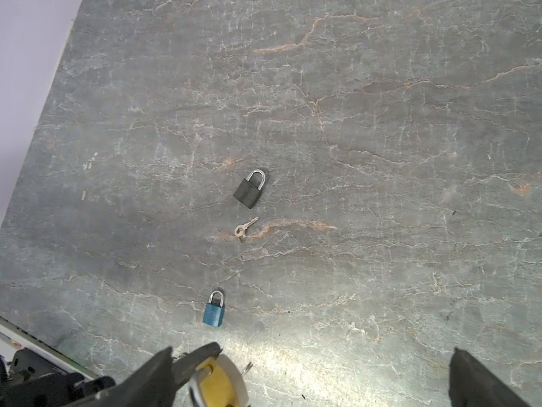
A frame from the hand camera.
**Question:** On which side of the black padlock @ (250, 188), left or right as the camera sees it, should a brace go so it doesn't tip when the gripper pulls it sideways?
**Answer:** Right.

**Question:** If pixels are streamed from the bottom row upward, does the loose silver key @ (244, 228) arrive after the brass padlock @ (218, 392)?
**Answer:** Yes.

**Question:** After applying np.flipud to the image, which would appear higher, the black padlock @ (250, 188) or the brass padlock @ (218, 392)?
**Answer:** The brass padlock.

